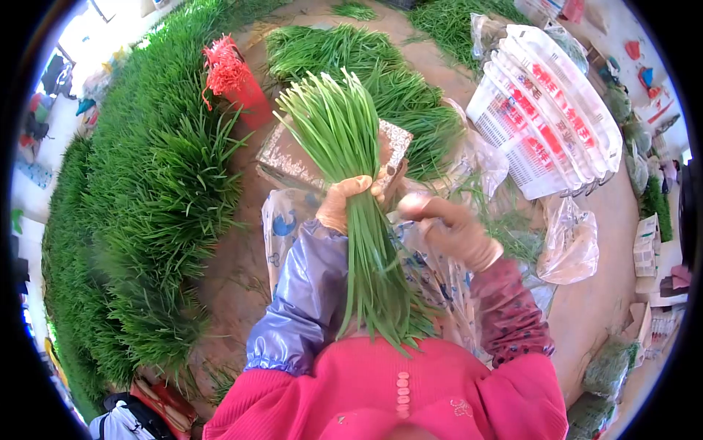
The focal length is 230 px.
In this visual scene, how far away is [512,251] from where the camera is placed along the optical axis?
842 millimetres

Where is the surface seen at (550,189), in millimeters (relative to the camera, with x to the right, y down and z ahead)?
(900, -115, 729)

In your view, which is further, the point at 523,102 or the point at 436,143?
the point at 436,143

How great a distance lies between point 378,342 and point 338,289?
11.6 cm

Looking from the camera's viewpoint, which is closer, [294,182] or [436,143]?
[294,182]

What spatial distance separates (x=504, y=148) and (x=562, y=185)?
347 mm

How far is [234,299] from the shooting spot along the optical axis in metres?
0.849

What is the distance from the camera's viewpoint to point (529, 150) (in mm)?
726

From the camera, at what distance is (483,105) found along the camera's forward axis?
84.6cm

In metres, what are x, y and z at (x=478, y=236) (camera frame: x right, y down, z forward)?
(0.178, 0.030, 0.285)

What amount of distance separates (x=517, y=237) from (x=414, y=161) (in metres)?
0.609

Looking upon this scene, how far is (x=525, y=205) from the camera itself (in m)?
0.898

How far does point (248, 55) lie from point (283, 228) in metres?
1.448

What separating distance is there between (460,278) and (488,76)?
827mm

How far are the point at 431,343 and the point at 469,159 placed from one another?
883 mm

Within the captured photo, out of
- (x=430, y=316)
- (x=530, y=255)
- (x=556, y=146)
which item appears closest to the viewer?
(x=430, y=316)

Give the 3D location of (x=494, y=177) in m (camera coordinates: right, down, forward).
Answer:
(0.660, -0.177, 0.898)

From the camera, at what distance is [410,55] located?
111.0 centimetres

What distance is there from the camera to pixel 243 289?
33.19 inches

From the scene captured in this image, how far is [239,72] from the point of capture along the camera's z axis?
0.587 metres

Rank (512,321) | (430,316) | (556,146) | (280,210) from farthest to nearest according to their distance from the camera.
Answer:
(556,146) > (280,210) > (430,316) > (512,321)

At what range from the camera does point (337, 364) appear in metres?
0.224

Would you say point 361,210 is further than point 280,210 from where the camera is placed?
No
